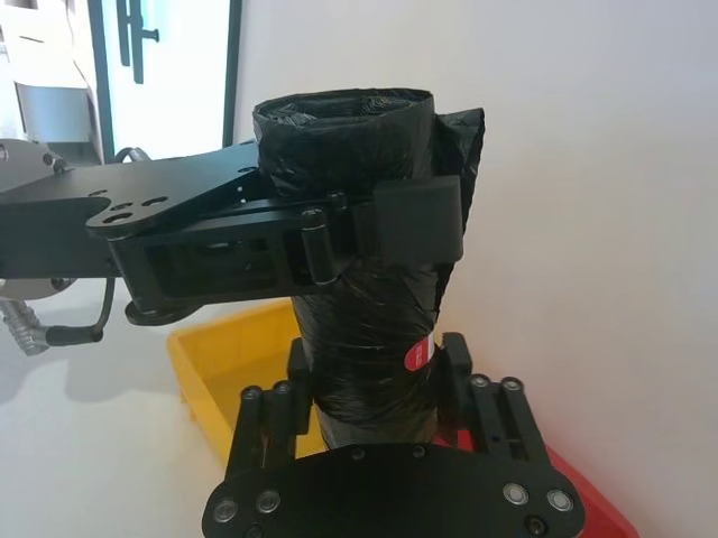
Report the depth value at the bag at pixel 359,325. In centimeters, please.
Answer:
About 13.1 centimeters.
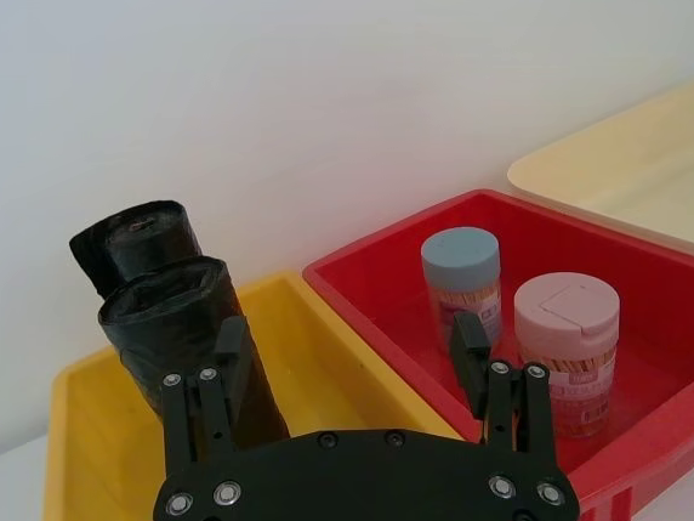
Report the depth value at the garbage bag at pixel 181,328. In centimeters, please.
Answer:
About 16.2 centimeters.
